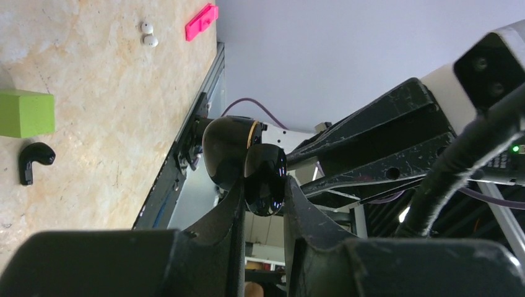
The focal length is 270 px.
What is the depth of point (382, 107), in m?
0.187
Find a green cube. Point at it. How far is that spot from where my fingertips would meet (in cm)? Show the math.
Where the fingertips would meet: pixel (266, 183), depth ≈ 14.9 cm
Green cube: pixel (26, 106), depth ≈ 15.5 cm
Forward = object depth − fingertip depth = 15.5 − 14.9 = 0.6 cm
Right of the fingertips ≈ -14.1 cm
Down from the fingertips ≈ -4.4 cm
Total distance = √(forward² + right² + down²) = √(0.6² + (-14.1)² + (-4.4)²) = 14.8 cm
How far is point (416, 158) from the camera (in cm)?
17.4
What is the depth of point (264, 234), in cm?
493.7
